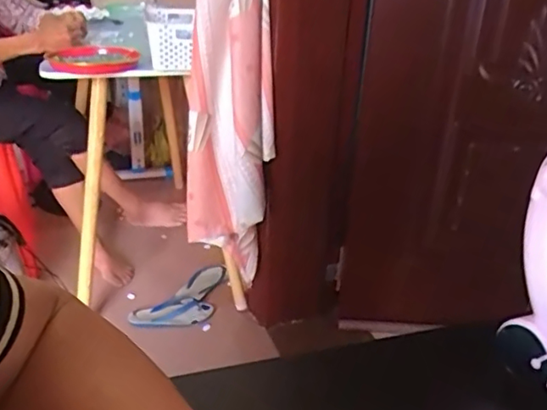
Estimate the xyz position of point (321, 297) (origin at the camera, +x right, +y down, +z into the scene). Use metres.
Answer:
(0.156, 0.299, 1.806)

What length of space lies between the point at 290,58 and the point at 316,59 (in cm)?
6.9

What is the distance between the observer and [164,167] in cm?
244.1

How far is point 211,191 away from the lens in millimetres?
1386

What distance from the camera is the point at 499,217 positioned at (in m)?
1.41

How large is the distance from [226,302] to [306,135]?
58.0cm

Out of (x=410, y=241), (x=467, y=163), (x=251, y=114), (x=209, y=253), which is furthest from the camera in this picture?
(x=209, y=253)

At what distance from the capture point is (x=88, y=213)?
1473mm

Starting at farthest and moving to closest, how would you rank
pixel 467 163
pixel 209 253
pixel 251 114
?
pixel 209 253 > pixel 467 163 > pixel 251 114

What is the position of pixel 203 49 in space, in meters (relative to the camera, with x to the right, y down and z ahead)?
(-0.154, -0.344, 1.240)

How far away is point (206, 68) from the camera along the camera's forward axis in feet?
4.09

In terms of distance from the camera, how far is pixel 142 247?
2032 mm

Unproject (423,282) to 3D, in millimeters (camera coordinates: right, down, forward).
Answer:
(459, 237, 1715)

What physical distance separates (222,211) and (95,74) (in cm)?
44.6

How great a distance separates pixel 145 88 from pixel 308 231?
1.29 metres

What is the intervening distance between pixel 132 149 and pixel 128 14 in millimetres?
671

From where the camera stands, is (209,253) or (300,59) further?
(209,253)

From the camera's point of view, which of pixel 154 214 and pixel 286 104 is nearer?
pixel 286 104

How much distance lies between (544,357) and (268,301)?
5.009 ft

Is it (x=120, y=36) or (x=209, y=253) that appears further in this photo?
(x=209, y=253)

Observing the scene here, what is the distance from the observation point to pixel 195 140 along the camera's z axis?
4.318 feet

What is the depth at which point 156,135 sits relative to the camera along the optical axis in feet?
8.37

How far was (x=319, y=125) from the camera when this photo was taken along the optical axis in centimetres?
152.6
